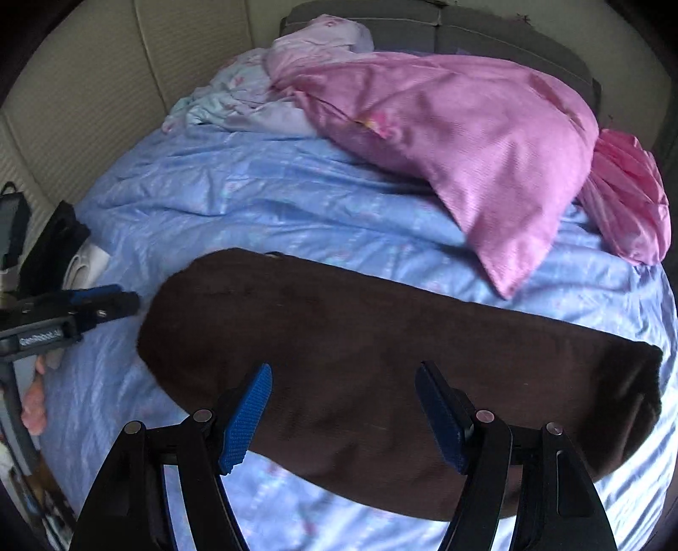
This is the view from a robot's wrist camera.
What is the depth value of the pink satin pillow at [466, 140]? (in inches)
8.6
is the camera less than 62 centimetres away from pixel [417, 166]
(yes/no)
Yes.
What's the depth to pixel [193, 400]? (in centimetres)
17.0
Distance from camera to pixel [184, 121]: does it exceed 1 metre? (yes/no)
No.
